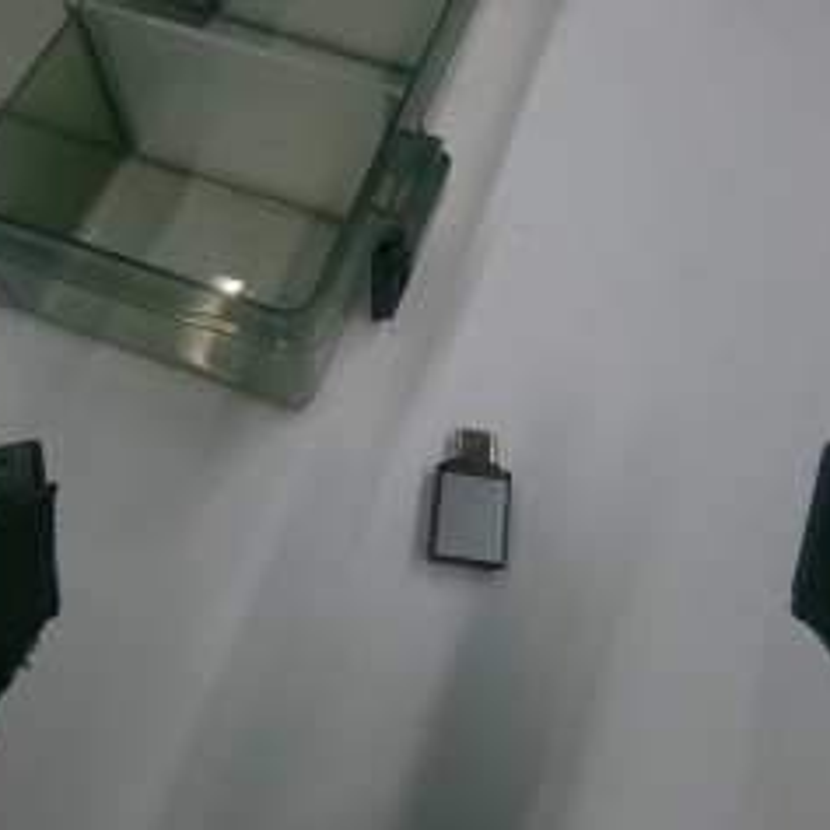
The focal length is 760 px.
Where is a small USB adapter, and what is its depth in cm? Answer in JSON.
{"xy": [467, 530], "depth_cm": 14.4}
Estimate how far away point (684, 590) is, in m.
0.15
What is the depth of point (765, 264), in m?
0.17
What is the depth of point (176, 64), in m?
0.14
